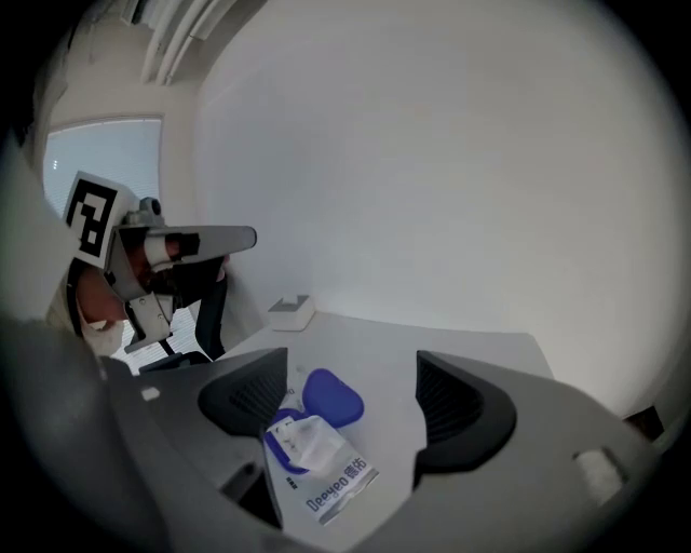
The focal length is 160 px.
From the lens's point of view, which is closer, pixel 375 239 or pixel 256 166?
pixel 375 239

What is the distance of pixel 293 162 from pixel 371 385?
602 millimetres

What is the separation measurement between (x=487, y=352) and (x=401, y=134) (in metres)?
0.51

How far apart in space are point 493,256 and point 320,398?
15.87 inches

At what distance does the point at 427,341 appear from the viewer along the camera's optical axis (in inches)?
14.10

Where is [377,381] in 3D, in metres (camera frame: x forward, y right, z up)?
(0.282, 0.055, -0.211)

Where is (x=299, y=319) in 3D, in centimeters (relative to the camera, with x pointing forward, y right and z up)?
(46.1, -14.6, -13.4)

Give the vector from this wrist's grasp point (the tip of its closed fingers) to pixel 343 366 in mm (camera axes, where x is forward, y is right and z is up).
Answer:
(222, -4, -150)

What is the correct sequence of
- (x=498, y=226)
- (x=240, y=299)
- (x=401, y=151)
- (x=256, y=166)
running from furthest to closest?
(x=240, y=299)
(x=256, y=166)
(x=401, y=151)
(x=498, y=226)

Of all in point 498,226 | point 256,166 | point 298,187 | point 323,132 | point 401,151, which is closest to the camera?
point 498,226

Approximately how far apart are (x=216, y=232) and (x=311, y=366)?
0.33 metres

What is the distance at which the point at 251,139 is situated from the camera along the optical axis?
468 millimetres

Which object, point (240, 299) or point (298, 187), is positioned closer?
point (298, 187)

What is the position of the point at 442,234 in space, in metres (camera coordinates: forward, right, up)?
(0.306, 0.192, 0.080)

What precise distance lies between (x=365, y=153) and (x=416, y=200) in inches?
6.18

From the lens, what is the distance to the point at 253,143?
46.8cm

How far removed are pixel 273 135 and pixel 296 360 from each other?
67.8cm

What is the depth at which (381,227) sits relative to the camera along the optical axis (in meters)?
0.36

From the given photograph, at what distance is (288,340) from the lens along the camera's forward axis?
16.70 inches

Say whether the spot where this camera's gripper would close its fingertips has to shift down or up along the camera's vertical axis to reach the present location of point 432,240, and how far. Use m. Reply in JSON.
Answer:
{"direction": "up", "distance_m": 0.124}

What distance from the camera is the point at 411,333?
1.303 ft

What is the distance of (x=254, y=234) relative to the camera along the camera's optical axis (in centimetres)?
16.0

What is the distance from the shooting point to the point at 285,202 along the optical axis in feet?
1.58

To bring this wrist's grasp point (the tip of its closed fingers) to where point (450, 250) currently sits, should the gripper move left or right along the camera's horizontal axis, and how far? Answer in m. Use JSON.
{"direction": "right", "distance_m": 0.219}

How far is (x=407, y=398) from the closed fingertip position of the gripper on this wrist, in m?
0.24

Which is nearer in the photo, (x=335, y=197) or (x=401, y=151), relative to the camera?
(x=401, y=151)

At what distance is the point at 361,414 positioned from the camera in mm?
183
